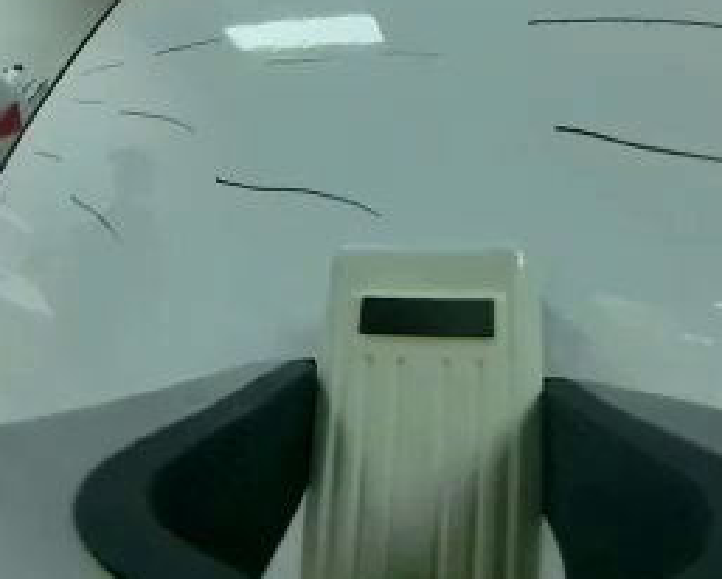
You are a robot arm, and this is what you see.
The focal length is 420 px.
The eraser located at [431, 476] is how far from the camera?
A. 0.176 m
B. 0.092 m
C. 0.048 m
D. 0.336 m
B. 0.092 m
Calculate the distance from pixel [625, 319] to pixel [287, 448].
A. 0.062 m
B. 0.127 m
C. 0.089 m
C. 0.089 m
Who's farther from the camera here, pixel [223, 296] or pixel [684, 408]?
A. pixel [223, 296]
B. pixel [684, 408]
A. pixel [223, 296]
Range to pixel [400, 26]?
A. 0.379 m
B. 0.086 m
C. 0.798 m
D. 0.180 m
D. 0.180 m
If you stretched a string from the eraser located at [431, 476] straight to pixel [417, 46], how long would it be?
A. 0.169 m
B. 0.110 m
A. 0.169 m
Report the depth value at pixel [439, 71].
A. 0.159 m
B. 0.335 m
A. 0.159 m
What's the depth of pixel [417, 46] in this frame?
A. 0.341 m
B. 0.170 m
B. 0.170 m
